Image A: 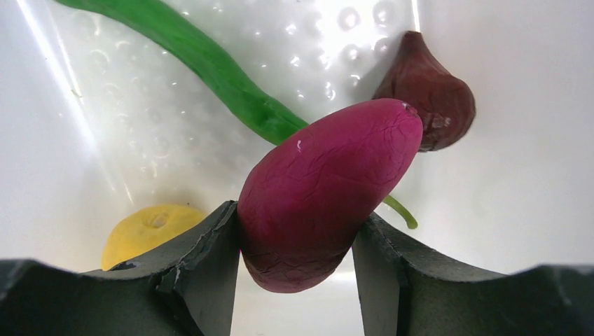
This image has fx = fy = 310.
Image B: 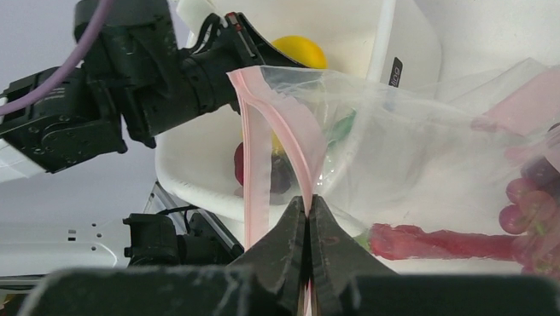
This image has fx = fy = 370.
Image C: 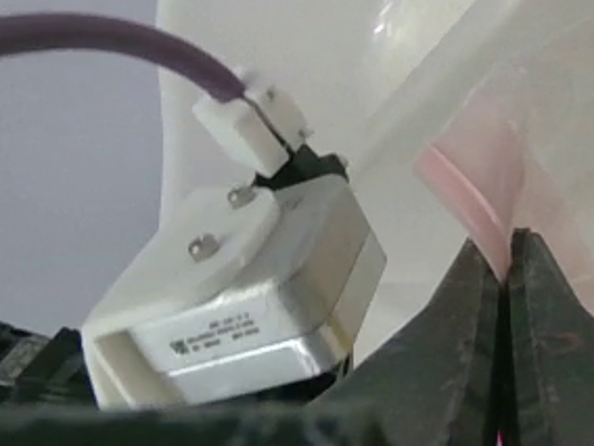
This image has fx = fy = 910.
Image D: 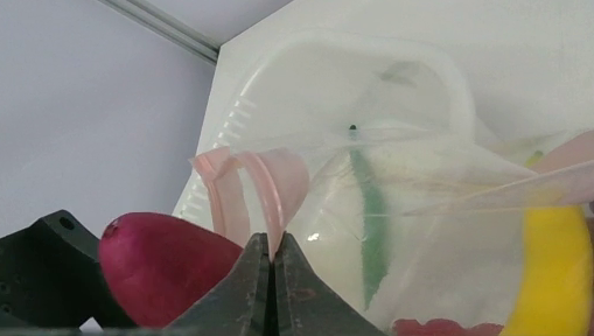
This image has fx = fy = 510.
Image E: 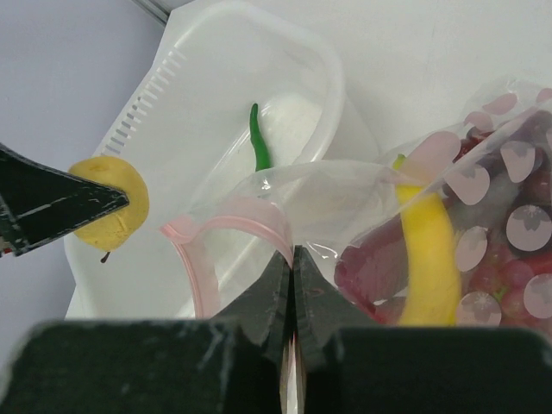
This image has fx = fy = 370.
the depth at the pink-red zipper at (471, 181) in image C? 13.5 cm
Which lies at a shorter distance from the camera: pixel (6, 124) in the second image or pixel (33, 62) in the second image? pixel (6, 124) in the second image
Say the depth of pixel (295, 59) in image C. 55.5 cm
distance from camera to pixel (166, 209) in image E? 55.8 cm
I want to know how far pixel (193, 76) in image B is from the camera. 33.2 cm
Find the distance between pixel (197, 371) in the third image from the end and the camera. 20.9 cm
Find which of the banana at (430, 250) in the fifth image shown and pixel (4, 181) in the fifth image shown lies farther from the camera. pixel (4, 181) in the fifth image shown
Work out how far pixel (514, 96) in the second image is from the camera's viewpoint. 31.5 cm
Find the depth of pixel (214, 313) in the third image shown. 19.9 cm
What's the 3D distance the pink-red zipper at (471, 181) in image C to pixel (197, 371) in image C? 9.5 cm
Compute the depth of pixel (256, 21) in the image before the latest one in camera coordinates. 86.3 cm
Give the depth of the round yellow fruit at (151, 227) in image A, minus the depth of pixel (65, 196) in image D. -56.7 cm
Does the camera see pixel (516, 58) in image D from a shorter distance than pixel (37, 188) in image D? yep
